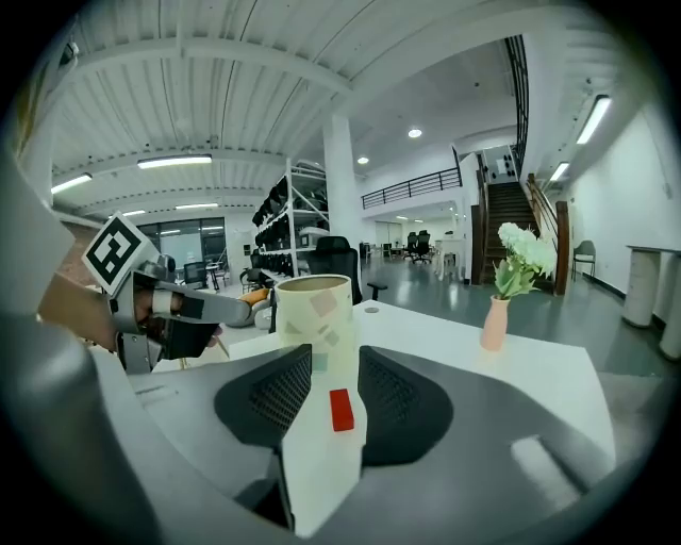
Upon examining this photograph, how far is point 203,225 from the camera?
421.1 cm

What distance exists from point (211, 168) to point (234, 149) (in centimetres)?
98.8

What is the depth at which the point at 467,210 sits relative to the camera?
2.155m

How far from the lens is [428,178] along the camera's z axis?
204.55 inches

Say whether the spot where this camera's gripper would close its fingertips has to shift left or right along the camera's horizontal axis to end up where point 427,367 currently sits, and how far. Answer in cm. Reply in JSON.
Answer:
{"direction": "right", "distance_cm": 5.2}

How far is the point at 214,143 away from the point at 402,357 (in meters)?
3.311

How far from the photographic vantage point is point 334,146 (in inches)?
60.30

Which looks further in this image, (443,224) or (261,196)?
(443,224)

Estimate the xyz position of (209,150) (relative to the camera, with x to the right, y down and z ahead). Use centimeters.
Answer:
(-213.3, -192.8, 187.1)

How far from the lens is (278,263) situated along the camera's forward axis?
194.9 cm

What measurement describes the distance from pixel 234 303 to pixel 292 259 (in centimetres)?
150.4

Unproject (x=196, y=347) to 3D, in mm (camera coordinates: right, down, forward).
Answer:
(-163, 92, 137)

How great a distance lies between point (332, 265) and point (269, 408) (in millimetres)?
1500

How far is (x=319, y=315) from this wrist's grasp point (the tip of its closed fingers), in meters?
0.189

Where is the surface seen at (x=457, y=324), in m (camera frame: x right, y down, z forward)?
(0.373, 0.179, 0.424)

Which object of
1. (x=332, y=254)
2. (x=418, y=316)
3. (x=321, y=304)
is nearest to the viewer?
(x=321, y=304)

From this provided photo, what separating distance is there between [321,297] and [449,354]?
326 millimetres

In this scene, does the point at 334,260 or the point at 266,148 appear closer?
the point at 334,260

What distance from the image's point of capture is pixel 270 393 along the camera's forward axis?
63 millimetres

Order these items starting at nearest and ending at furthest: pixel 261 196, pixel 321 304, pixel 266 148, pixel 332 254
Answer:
pixel 321 304
pixel 332 254
pixel 266 148
pixel 261 196

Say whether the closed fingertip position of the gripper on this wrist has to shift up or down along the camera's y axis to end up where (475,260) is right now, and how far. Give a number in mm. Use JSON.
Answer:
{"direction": "up", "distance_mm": 163}

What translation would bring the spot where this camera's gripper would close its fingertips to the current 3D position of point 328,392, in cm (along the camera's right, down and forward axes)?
(-1.2, 17.9, 14.8)

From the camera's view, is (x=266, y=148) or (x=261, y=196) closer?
(x=266, y=148)

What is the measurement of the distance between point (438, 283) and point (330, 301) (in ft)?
9.592

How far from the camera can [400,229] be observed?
241.38 inches

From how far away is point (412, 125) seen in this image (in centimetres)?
404.9

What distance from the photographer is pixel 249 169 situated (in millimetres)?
3046
